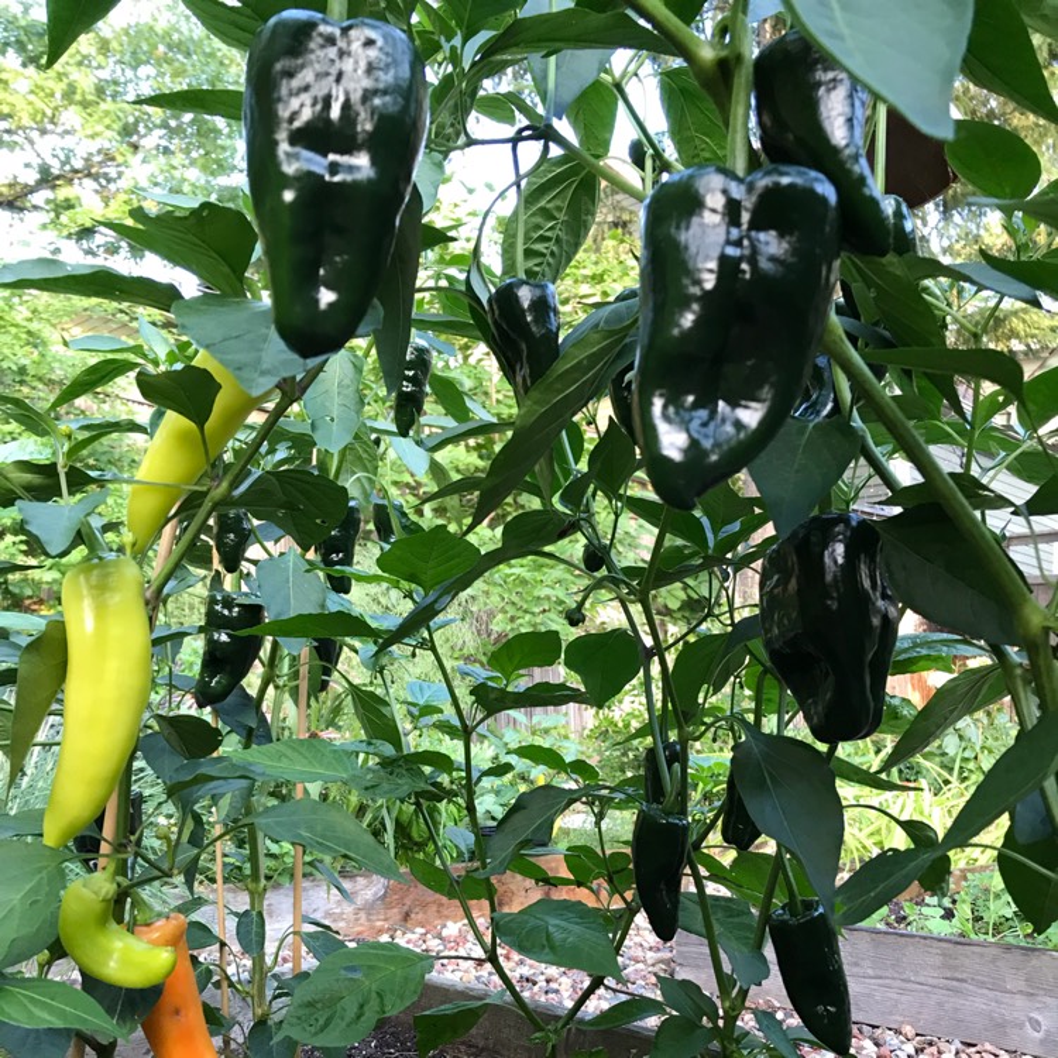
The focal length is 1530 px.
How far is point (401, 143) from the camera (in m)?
0.516
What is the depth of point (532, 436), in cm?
62.1
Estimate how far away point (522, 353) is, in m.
0.775
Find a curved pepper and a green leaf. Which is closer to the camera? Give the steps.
Curved pepper: pixel (330, 165), depth ≈ 50.8 cm
Green leaf: pixel (557, 401), depth ≈ 61.4 cm
Compare the depths: 50.8 < 61.4
Answer: curved pepper
